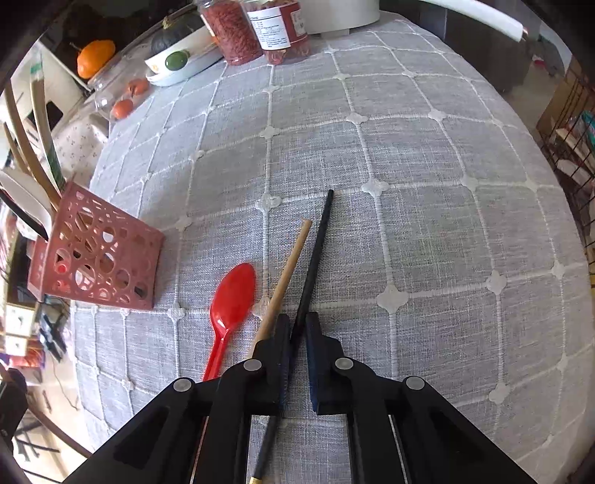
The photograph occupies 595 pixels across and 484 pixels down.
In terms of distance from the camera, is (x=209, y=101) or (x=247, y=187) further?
(x=209, y=101)

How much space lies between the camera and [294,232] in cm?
14.0

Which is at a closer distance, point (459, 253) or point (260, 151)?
point (459, 253)

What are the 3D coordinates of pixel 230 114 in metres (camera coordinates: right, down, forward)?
(-0.069, -0.146, 0.186)

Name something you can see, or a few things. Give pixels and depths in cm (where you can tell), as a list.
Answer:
- wooden chopstick [290,268]: 13.2 cm
- basket [96,257]
- black chopstick [318,246]: 13.3 cm
- red spoon [232,294]: 13.2 cm

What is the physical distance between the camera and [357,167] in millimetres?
141

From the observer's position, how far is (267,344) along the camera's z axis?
0.09 m

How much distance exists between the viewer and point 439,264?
0.374ft

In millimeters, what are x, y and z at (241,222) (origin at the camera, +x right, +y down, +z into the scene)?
(-39, -27, 151)

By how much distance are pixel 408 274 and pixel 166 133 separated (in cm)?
28.6

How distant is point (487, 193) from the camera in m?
0.11

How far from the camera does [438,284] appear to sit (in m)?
0.11

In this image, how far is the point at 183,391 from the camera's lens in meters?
0.06

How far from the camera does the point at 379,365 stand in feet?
0.36

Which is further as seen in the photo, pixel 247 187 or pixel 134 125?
pixel 134 125

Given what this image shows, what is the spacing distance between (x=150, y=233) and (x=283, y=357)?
5.63 inches

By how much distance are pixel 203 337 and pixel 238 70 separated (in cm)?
30.8

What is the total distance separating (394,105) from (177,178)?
0.20m
